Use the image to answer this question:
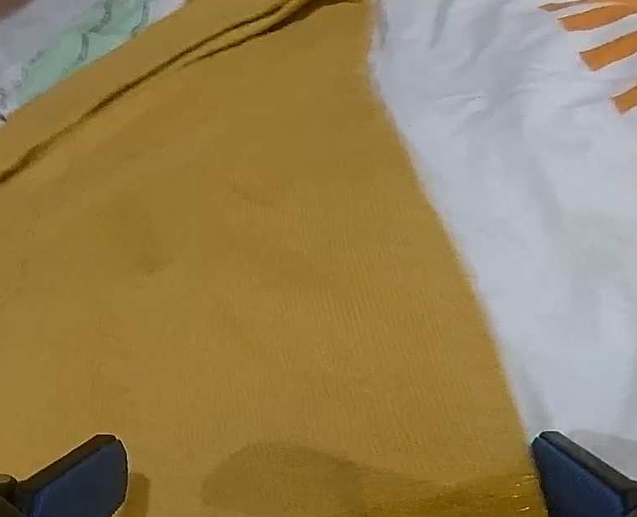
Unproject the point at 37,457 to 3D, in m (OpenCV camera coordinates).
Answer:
(-0.093, 0.064, 0.182)

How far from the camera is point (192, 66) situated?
358mm

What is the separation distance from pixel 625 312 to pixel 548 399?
31mm

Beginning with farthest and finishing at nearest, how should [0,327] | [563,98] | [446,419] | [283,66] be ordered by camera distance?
[283,66] → [0,327] → [563,98] → [446,419]

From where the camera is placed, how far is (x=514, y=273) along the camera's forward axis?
0.528 ft

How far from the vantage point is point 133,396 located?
0.600 ft

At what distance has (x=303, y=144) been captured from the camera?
0.236 m

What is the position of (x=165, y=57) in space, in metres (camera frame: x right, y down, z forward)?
(-0.101, -0.134, 0.388)

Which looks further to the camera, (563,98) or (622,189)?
(563,98)

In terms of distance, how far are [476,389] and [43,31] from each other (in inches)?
32.24

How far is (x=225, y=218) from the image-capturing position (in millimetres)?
225

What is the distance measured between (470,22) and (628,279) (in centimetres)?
16.5

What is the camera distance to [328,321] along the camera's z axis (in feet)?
0.557

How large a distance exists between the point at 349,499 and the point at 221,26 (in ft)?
1.089

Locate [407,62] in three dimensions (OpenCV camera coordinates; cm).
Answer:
(3.8, -8.6, 26.2)

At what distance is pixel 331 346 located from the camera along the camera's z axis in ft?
0.538

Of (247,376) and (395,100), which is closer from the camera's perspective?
(247,376)

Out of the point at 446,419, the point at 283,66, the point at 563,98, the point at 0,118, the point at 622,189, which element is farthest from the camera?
the point at 0,118

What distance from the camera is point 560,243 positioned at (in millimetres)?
162

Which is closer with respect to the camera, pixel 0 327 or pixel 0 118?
pixel 0 327

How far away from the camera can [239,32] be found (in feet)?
1.184

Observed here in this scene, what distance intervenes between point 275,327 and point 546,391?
78 millimetres

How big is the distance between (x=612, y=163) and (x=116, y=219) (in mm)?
202
